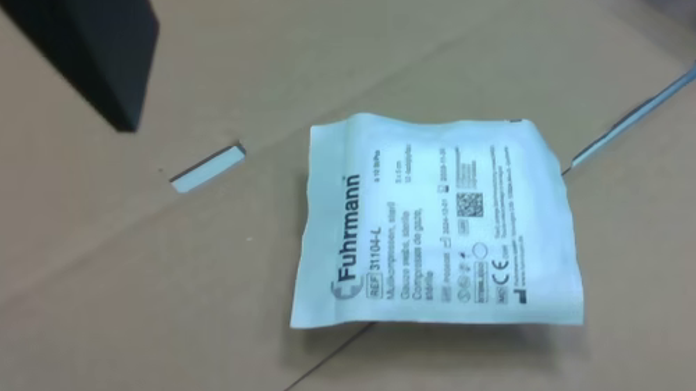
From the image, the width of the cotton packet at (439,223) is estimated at 83 mm.
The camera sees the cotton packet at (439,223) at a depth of 265 mm.
